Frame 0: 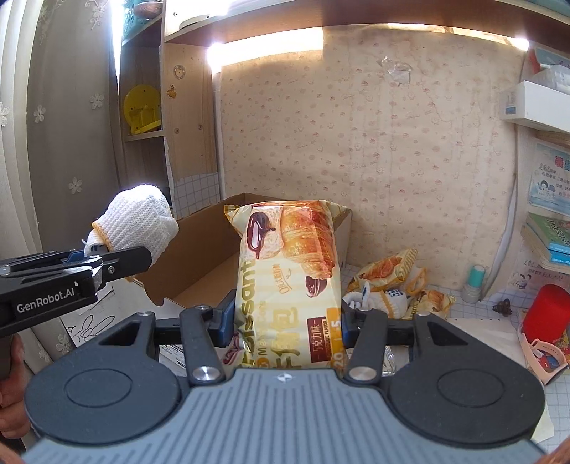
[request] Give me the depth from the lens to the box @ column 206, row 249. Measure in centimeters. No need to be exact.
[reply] 46
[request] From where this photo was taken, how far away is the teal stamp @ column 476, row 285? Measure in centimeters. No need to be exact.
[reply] 35
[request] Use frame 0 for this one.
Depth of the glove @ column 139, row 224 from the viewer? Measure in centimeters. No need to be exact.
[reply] 18
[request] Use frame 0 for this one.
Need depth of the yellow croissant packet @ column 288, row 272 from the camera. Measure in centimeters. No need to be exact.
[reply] 11
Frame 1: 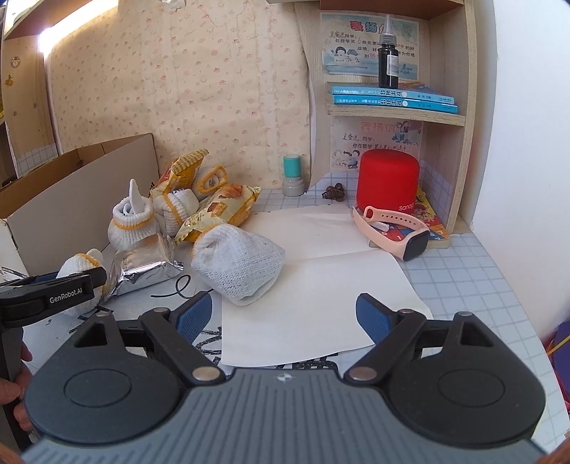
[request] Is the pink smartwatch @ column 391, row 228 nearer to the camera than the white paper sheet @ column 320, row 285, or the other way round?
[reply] white paper sheet
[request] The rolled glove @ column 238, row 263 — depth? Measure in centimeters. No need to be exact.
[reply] 21
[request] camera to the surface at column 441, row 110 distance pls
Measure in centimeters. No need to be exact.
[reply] 23
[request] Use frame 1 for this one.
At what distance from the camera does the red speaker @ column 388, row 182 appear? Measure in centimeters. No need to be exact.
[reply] 28
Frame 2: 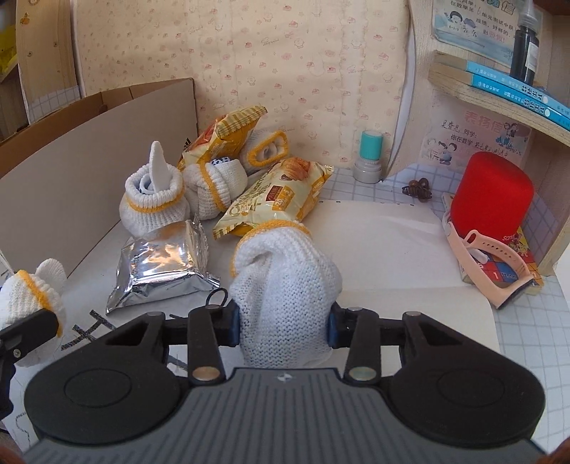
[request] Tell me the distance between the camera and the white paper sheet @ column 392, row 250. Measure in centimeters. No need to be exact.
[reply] 22
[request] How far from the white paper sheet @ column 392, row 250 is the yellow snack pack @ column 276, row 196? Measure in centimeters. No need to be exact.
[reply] 11
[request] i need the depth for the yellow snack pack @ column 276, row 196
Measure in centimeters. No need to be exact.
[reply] 21
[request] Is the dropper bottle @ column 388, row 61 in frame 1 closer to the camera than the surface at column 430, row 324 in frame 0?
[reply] Nope.
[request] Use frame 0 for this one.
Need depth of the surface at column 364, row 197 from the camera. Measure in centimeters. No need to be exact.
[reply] 43
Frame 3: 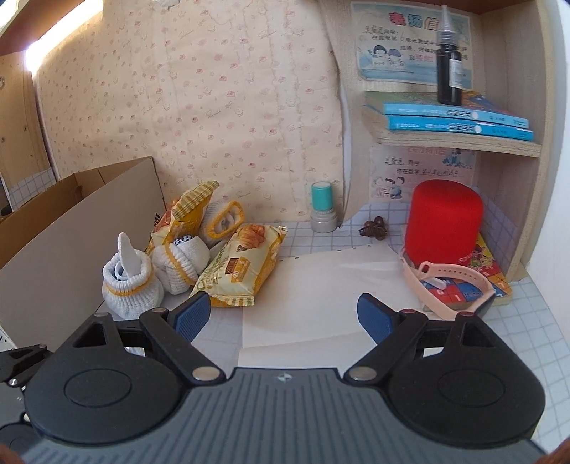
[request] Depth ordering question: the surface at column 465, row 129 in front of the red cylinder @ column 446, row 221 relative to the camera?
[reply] Yep.
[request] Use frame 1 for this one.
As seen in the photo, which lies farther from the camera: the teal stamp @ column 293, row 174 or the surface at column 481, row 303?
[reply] teal stamp @ column 293, row 174
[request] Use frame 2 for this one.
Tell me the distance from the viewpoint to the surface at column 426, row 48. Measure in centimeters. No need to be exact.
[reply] 20
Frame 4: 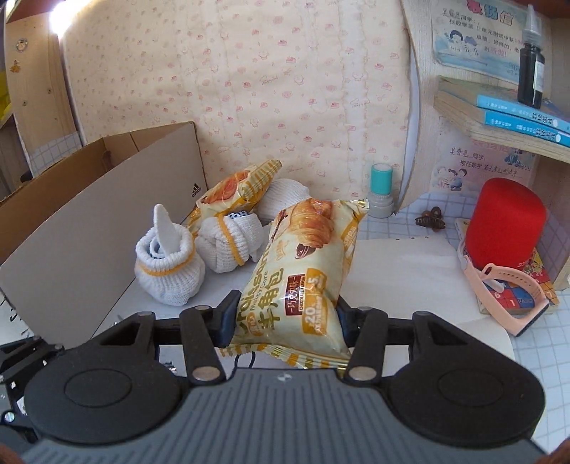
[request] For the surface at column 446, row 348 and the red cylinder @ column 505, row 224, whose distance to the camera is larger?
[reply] red cylinder @ column 505, row 224
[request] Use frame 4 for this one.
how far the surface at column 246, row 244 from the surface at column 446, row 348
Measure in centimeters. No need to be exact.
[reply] 19
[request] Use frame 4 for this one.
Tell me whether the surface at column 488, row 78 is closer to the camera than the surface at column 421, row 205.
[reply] Yep.
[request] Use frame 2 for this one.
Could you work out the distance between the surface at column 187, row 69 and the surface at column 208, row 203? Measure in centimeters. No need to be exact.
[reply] 23
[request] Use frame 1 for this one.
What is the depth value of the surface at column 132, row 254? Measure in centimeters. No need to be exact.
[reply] 25
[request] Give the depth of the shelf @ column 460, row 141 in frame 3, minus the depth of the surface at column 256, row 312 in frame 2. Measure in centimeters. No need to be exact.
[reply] 5
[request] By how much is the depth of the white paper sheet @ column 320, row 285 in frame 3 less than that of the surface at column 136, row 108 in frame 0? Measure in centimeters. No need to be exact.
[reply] 25
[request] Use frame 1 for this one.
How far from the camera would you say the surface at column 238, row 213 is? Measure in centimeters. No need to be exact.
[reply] 32
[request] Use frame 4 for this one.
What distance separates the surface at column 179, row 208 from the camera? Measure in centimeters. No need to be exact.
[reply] 33
